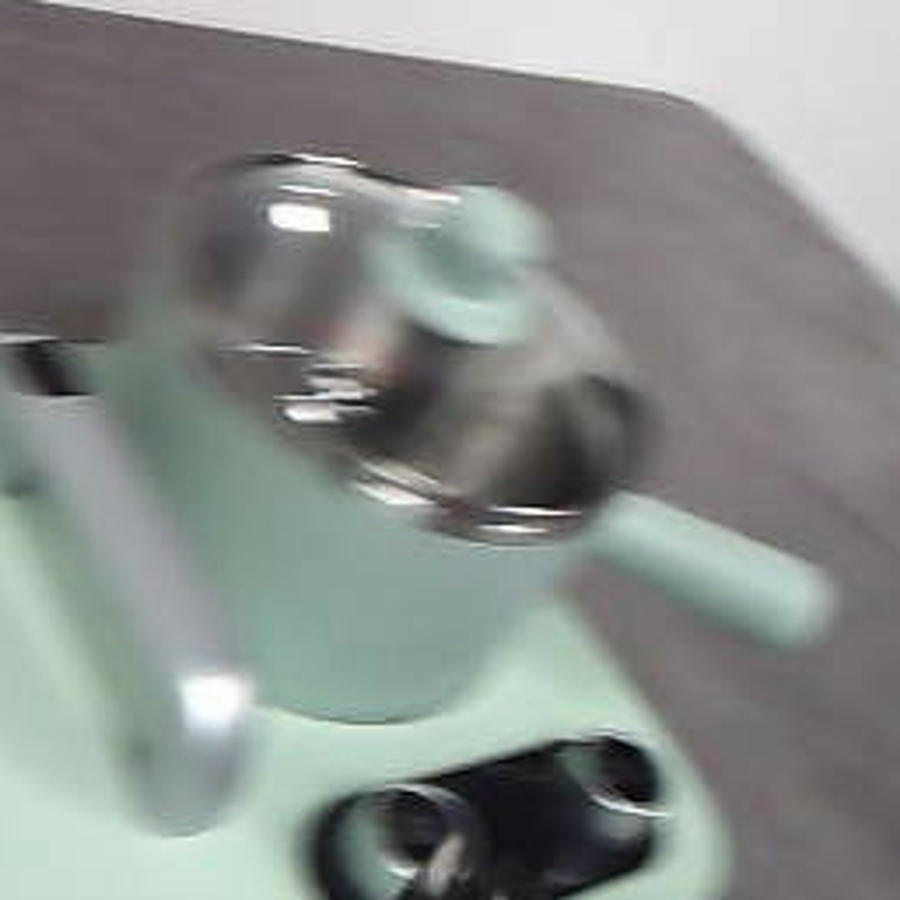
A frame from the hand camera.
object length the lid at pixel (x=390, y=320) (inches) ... 5.9
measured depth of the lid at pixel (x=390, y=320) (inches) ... 17.5
